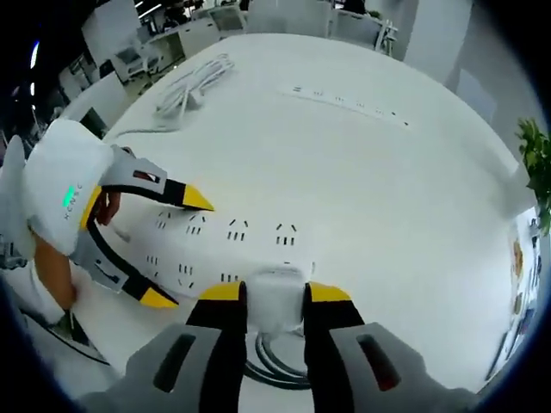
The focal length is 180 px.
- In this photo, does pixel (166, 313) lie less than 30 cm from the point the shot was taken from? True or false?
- True.
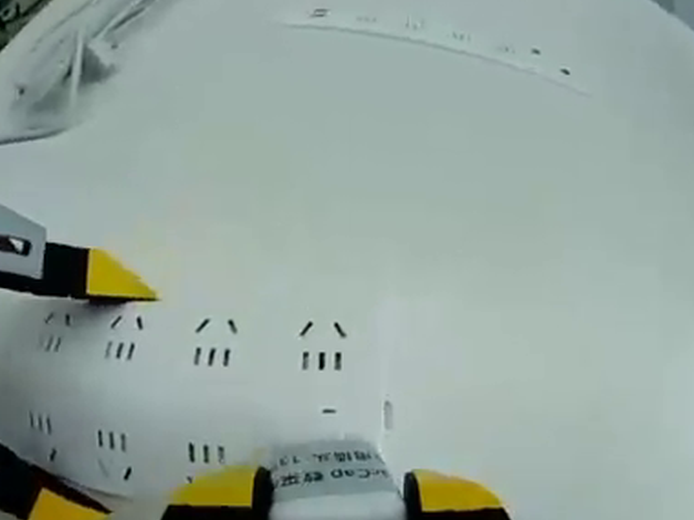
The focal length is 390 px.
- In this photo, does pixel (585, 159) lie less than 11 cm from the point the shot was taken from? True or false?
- False.
